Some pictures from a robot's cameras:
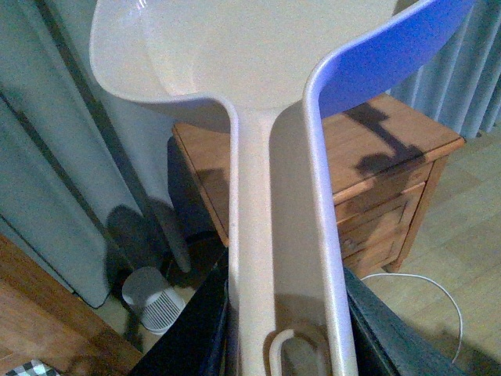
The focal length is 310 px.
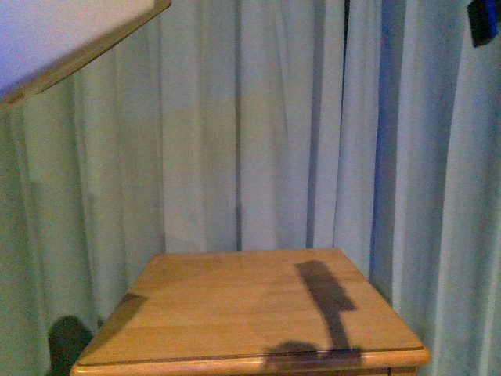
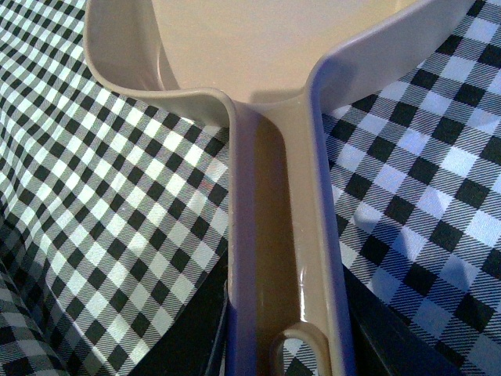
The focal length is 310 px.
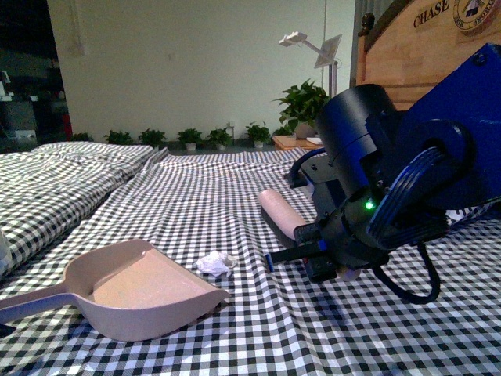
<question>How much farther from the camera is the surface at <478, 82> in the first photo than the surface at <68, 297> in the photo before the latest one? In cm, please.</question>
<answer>85cm</answer>
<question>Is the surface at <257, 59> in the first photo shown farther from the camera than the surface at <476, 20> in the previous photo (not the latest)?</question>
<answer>yes</answer>
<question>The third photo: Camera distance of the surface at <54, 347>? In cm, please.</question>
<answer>19cm</answer>
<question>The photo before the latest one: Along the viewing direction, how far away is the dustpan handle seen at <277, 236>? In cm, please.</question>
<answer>9cm</answer>
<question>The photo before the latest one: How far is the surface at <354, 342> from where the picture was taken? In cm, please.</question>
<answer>7cm</answer>
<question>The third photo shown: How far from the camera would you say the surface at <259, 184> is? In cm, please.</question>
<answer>10cm</answer>
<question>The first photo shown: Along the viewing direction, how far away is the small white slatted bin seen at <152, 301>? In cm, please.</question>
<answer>77cm</answer>
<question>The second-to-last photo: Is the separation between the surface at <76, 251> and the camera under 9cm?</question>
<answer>no</answer>
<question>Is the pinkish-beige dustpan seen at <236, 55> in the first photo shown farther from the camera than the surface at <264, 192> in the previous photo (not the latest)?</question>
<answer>yes</answer>
